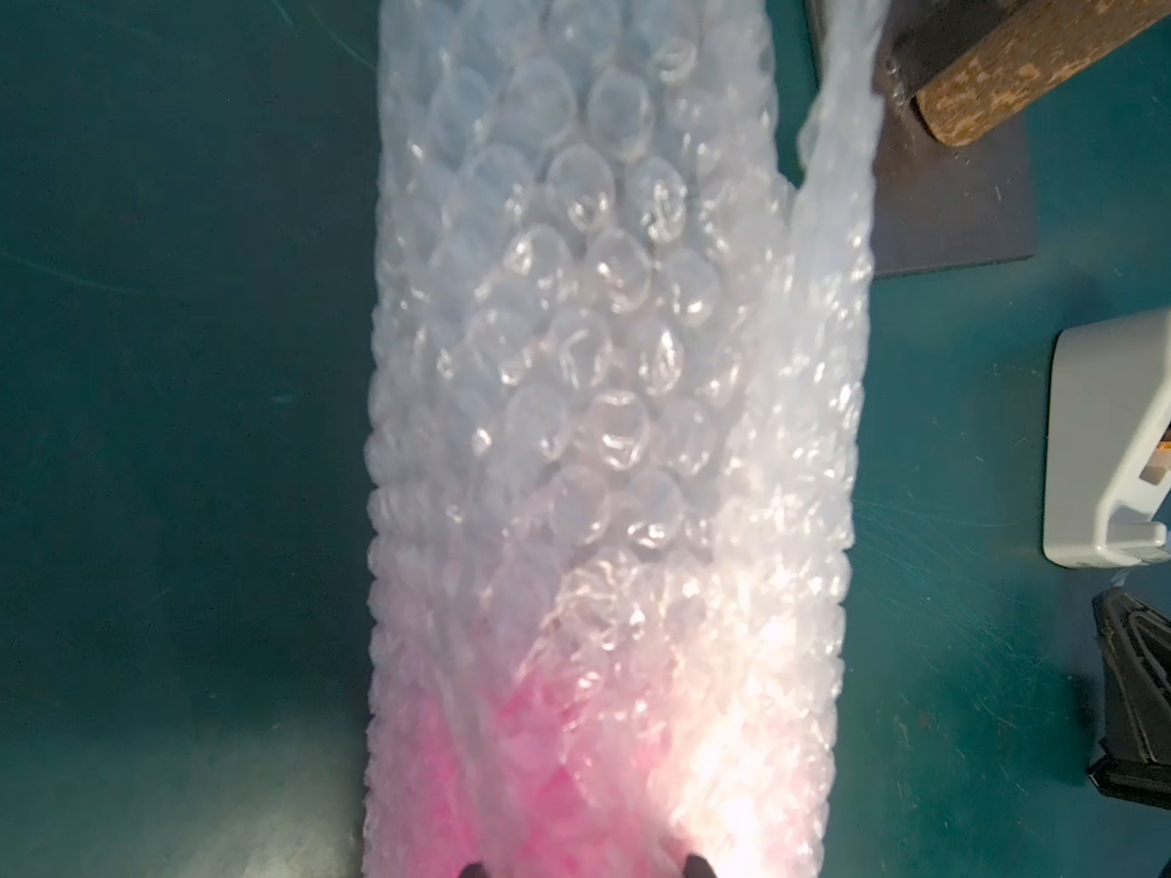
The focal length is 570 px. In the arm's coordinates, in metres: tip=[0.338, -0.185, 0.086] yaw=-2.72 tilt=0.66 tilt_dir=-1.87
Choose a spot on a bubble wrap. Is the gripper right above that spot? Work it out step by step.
Bubble wrap: at (626, 734)
Spot straight below the gripper: (590, 837)
Error right in the image ≈ 0.003 m
Error up in the image ≈ 0.018 m
Image right, in the arm's axes = (cos(yaw), sin(yaw)) = (cos(-2.72), sin(-2.72)) = (-0.912, -0.409)
Image up, in the arm's axes = (-sin(yaw), cos(yaw)) = (0.409, -0.912)
Move = error right · image right + error up · image up = 0.003 · (-0.912, -0.409) + 0.018 · (0.409, -0.912) = (0.005, -0.018) m
Target = tip + move = (0.338, -0.185) + (0.005, -0.018) = (0.343, -0.203) m
Length of the move = √(0.005² + (-0.018)²) = 0.019 m
Lined up (within 0.02 m)? 0.019 < 0.02, so yes
